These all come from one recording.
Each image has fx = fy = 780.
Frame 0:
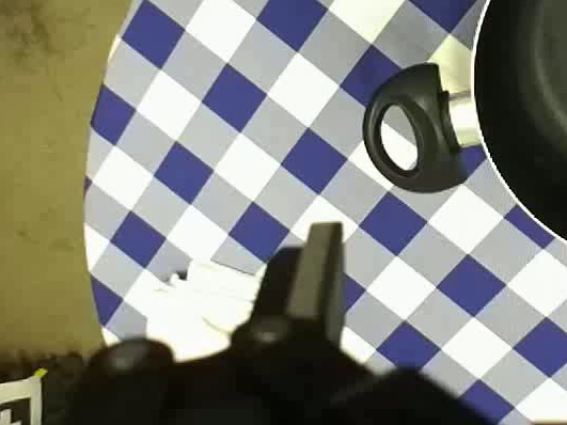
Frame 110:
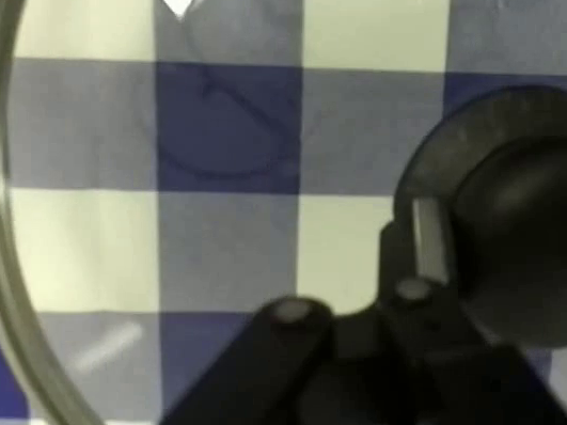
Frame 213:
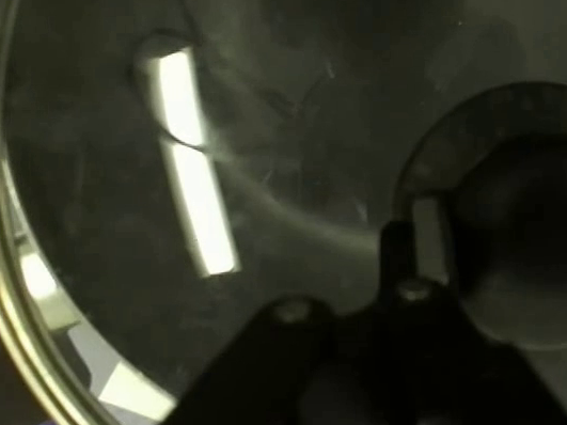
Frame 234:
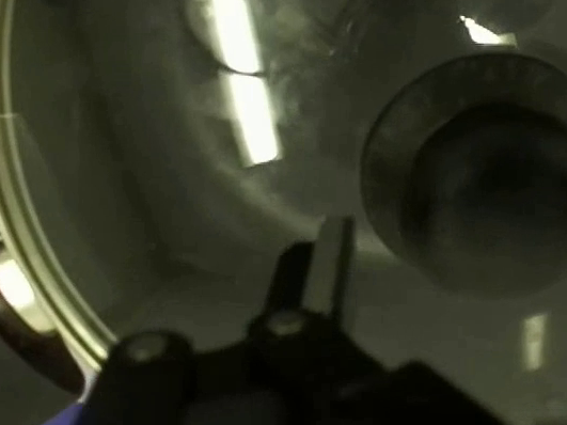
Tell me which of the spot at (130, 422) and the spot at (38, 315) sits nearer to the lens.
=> the spot at (130, 422)
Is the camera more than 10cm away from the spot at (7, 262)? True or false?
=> true
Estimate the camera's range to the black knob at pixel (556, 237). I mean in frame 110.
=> 15.2cm
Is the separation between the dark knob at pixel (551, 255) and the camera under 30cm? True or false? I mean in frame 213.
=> true
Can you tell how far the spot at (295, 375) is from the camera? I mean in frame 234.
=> 10.8cm
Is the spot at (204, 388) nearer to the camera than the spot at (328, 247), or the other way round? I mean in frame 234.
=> the spot at (204, 388)
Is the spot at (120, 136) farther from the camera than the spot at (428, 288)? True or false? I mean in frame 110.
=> true
